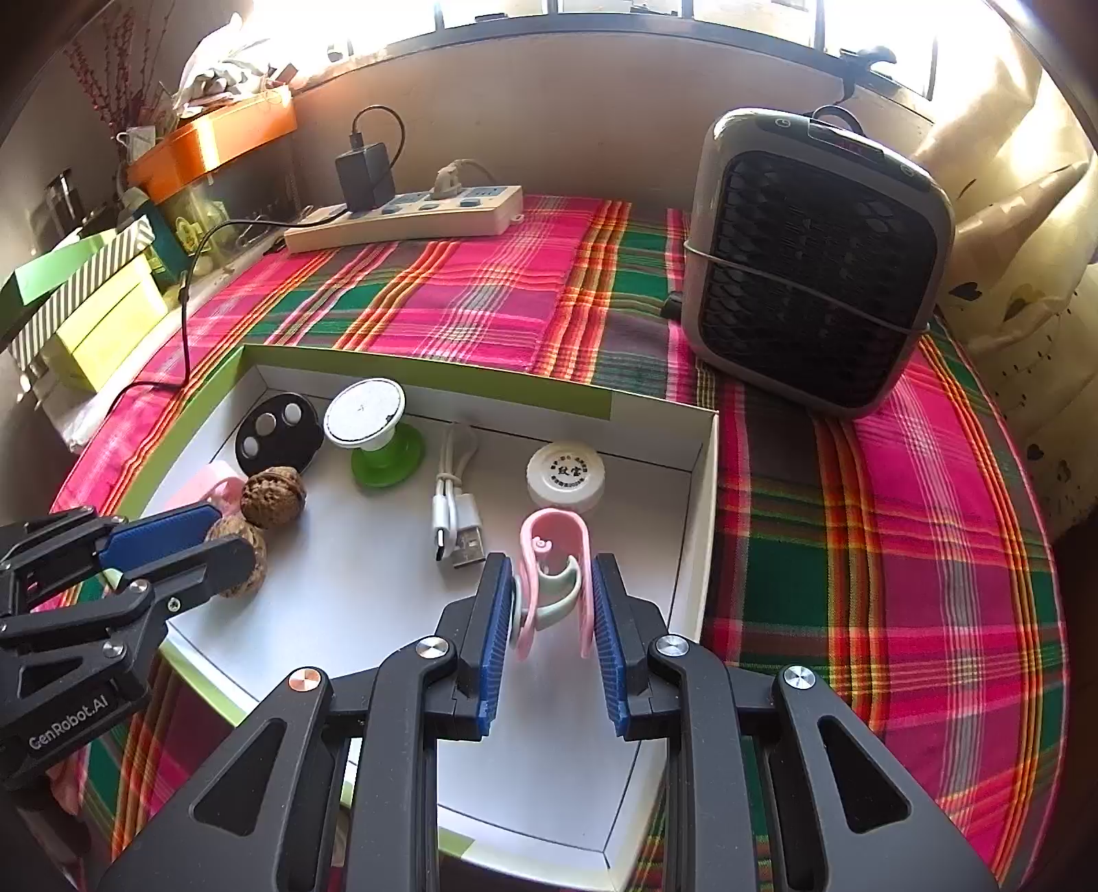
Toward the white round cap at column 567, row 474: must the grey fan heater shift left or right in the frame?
left

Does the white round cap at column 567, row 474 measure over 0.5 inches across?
yes

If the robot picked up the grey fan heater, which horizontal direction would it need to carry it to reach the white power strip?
left

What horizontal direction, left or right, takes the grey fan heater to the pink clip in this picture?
left

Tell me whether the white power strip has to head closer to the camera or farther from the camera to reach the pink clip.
closer

